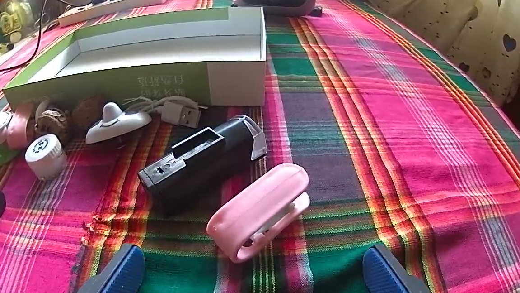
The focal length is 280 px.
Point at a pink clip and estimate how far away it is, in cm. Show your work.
Location: (260, 210)
Edge pixels: (218, 248), (307, 173)
Size in pixels = sqrt((307 - 218)^2 + (248 - 173)^2) = 116 px
Real size ≈ 4.8 cm
Depth = focal length * real size / size in pixels = 280 * 4.8 / 116 = 11.6 cm
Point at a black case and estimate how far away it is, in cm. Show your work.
Location: (199, 160)
Edge pixels: (189, 136), (217, 183)
Size in pixels = sqrt((217 - 189)^2 + (183 - 136)^2) = 55 px
Real size ≈ 2.8 cm
Depth = focal length * real size / size in pixels = 280 * 2.8 / 55 = 14.3 cm
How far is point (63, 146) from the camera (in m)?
0.168
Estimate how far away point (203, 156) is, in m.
0.132
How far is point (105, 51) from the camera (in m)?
0.283
